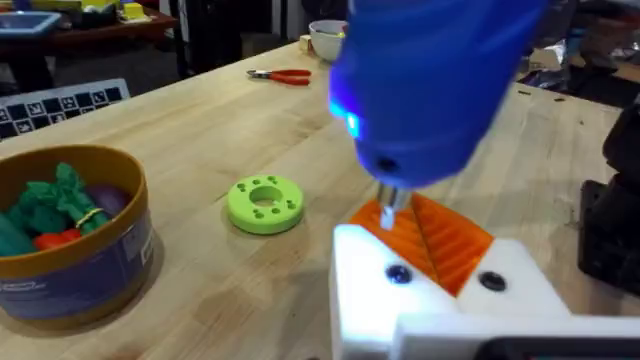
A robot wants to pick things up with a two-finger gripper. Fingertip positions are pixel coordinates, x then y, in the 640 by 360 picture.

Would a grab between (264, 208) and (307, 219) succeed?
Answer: Yes

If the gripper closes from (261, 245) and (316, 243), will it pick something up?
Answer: No

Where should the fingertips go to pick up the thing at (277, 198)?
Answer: [[221, 219], [300, 229]]

